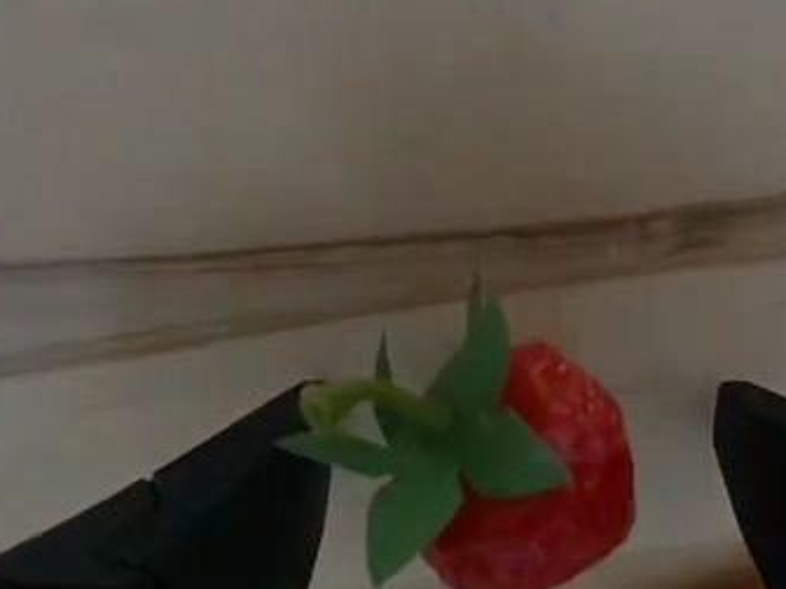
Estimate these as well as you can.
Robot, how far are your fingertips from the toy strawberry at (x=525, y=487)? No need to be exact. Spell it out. one inch
